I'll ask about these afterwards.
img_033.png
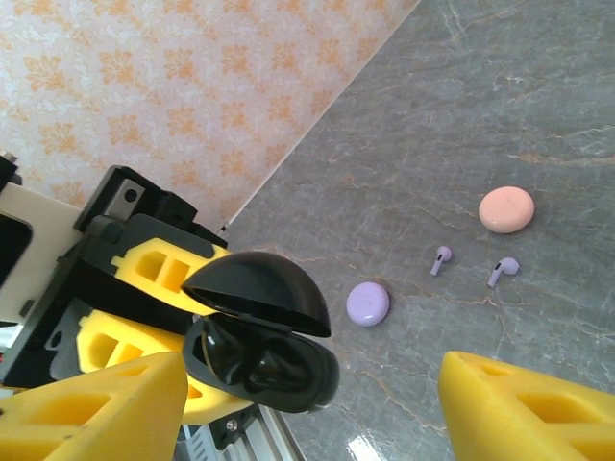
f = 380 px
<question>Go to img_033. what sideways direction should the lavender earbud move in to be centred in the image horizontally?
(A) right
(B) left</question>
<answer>(B)</answer>
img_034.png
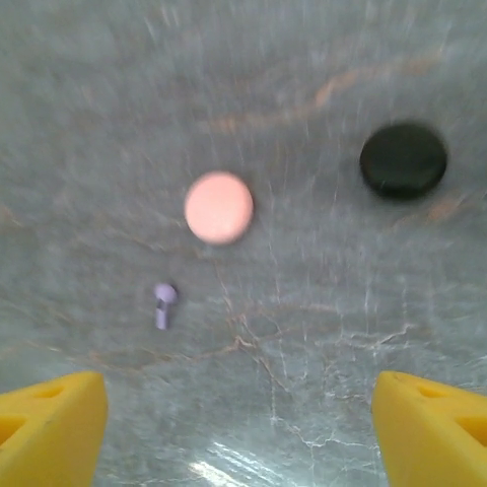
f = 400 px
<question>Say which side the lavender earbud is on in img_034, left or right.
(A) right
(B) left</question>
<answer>(B)</answer>
